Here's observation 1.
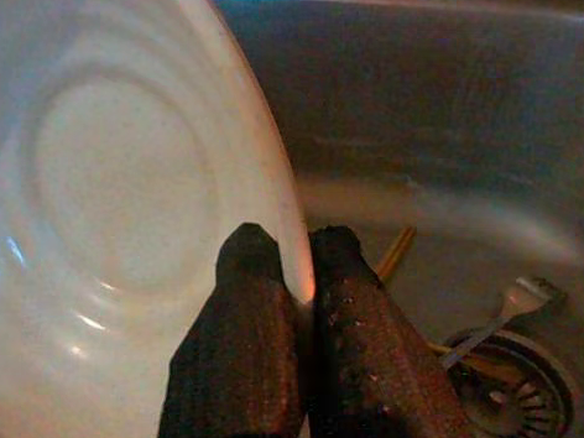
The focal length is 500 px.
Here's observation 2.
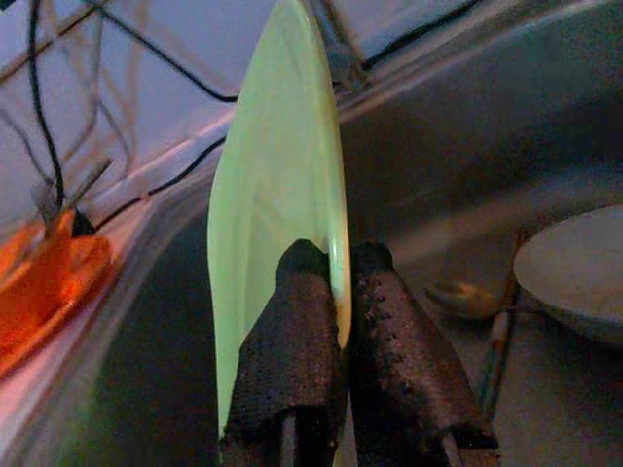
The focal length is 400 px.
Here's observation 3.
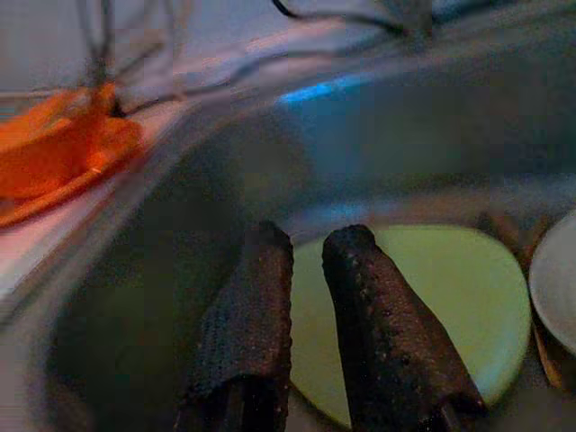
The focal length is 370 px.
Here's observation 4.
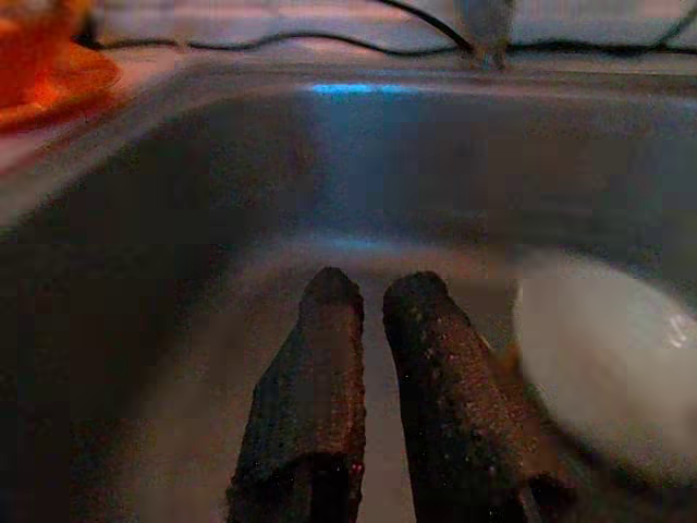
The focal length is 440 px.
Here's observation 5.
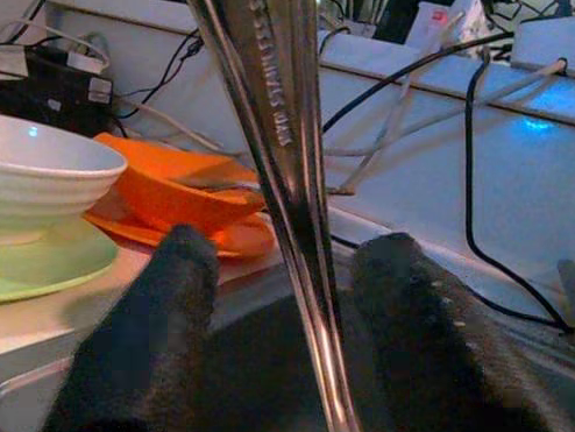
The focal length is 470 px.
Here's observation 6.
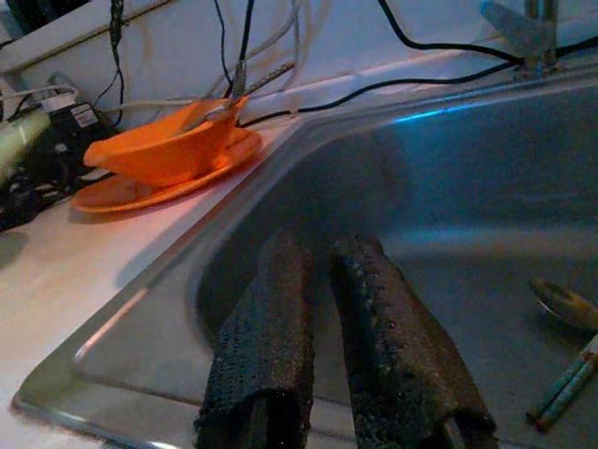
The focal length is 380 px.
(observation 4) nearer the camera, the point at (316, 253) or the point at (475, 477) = point at (475, 477)
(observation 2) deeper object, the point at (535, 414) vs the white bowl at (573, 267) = white bowl at (573, 267)
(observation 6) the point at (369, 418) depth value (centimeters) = 6.3
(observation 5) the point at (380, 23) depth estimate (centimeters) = 57.6
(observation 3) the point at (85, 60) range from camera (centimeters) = 45.9
